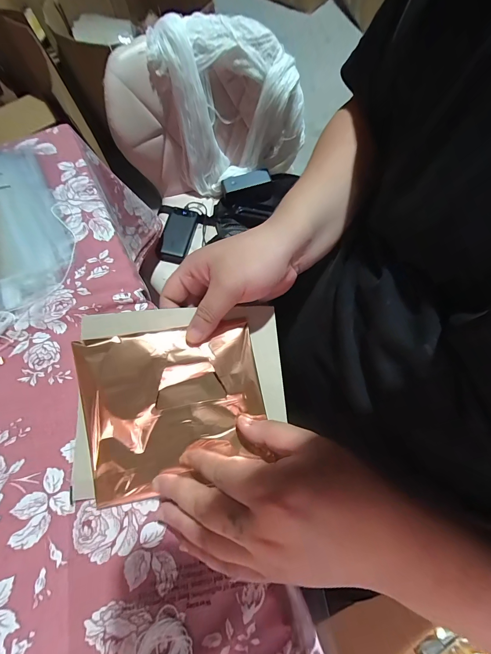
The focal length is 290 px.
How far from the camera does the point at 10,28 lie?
0.908 m

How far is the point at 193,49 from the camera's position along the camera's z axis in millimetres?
585

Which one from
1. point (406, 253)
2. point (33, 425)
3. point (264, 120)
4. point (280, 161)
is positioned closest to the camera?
point (406, 253)

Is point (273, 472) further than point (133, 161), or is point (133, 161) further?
point (133, 161)

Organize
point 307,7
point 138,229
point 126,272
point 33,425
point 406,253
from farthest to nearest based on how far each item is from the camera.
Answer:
point 307,7
point 138,229
point 126,272
point 33,425
point 406,253

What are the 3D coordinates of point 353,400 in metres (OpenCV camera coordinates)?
(0.099, 0.067, 0.265)

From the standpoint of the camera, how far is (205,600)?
22.1cm

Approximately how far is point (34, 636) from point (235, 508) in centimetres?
19.1

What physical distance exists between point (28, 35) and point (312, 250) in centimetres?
125.3

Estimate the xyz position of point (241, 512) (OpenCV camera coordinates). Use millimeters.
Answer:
(-2, 122, 192)

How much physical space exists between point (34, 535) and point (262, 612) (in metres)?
0.194

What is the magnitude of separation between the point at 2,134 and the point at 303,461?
1518mm

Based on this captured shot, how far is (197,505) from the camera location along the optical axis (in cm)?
20.8

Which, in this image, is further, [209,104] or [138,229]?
[209,104]

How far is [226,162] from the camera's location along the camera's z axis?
75.8 centimetres

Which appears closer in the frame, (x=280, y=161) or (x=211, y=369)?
(x=211, y=369)

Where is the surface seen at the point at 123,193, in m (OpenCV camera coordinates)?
(-0.223, -0.243, 0.530)

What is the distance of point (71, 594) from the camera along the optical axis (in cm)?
22.8

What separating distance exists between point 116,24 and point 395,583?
5.368 ft

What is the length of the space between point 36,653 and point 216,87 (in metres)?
0.885

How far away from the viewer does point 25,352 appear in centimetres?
29.4

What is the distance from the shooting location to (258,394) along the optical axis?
0.915 feet

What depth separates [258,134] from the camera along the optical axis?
2.251ft
